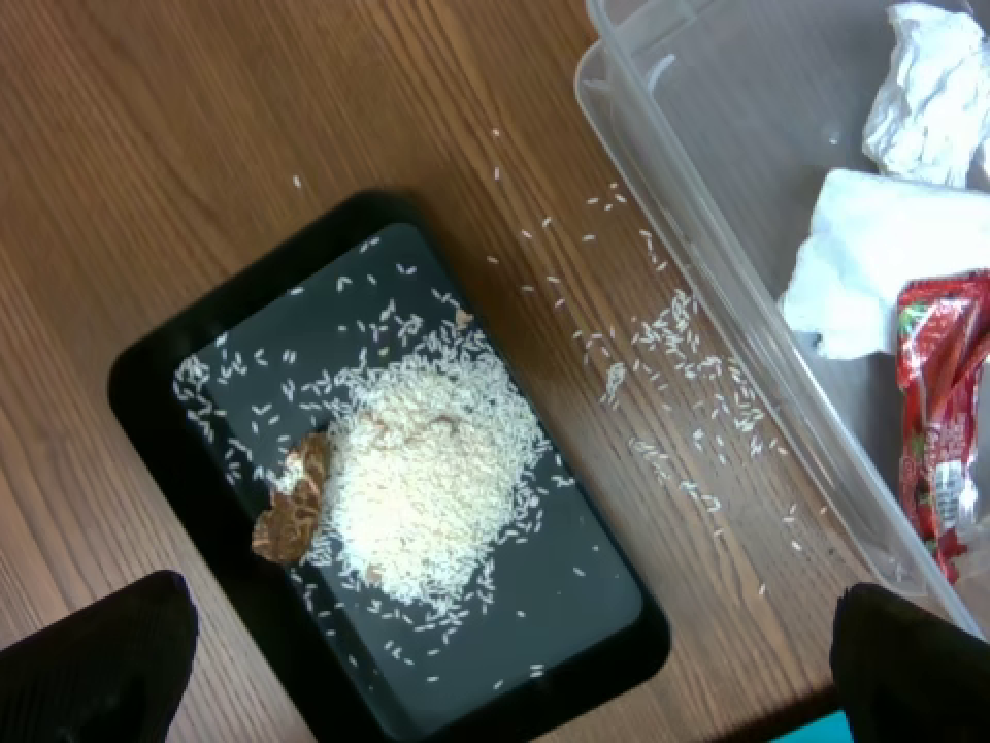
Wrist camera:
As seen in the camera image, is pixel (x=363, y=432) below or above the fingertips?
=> above
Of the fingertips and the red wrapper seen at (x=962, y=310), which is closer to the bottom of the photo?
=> the fingertips
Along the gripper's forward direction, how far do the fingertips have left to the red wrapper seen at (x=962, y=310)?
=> 20.8 centimetres
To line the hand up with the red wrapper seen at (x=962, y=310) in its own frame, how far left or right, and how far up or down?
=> 19.8 centimetres to the right / 3.3 centimetres down
